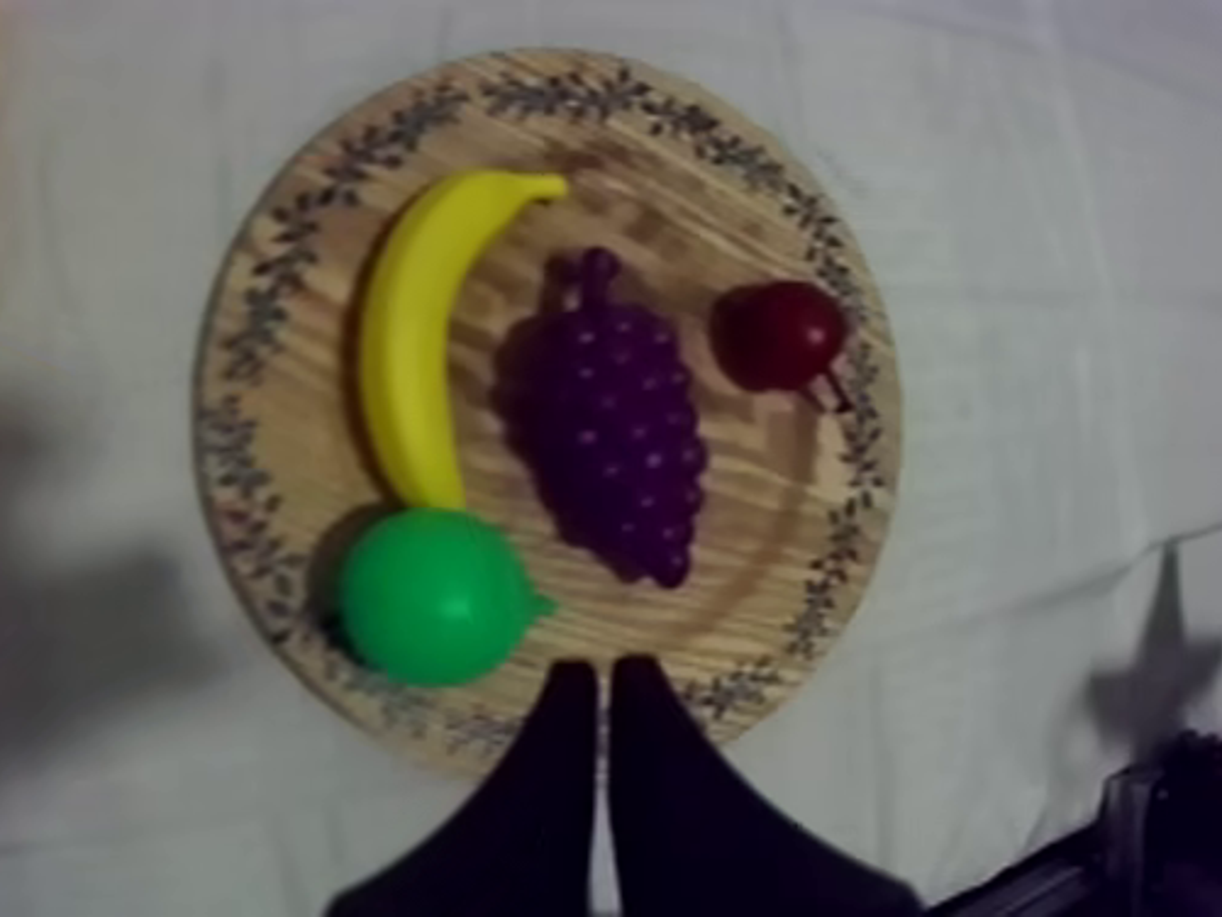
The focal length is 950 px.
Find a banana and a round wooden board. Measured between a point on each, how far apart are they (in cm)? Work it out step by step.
Banana: pixel (471, 201), depth ≈ 36.4 cm
Round wooden board: pixel (698, 198), depth ≈ 43.0 cm
Difference across the image ≈ 10.1 cm
Depth difference = 43.0 - 36.4 = 6.6 cm
Total distance = √(difference across the image² + depth difference²) = √(10.1² + 6.6²) = 12.1 cm
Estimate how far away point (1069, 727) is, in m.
0.52
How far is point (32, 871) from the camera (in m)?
0.32
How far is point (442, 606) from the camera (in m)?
0.32
